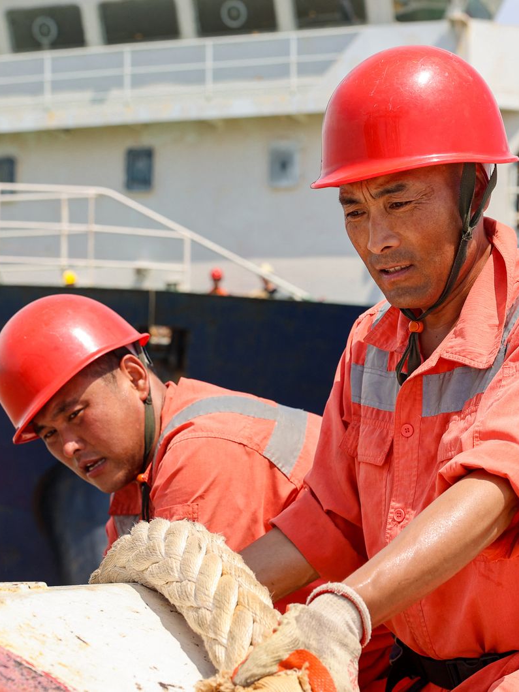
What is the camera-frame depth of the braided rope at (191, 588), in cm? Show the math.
Opposite edges: (120, 536), (267, 637)
True size parallel to the image plane ≈ 28.3 cm
Size in the image = √((267 − 120)² + (637 − 536)²) = 178 px
Focal length ≈ 1080 px
Depth = focal length × true size ÷ size in the image = 1080 × 28.3 ÷ 178 = 171.7 cm
